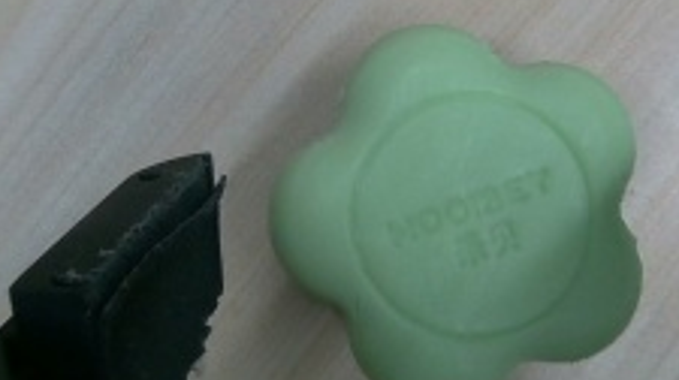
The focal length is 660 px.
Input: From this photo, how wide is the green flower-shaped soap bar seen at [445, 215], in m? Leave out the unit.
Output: 0.057
